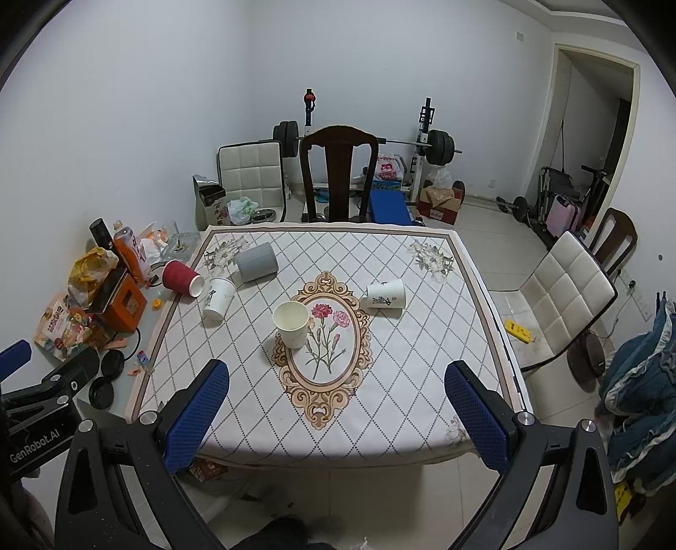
the grey cup located at (256, 264) z distance from camera	65.0 cm
the patterned table located at (401, 381) z distance from camera	50.6 cm
the cream paper cup located at (291, 325) z distance from camera	50.5 cm
the dark wooden chair located at (338, 169) z distance from camera	131.6 cm
the white printed cup located at (385, 294) z distance from camera	59.8 cm
the red ribbed cup located at (183, 277) z distance from camera	61.0 cm
depth of the point at (465, 148)	215.0 cm
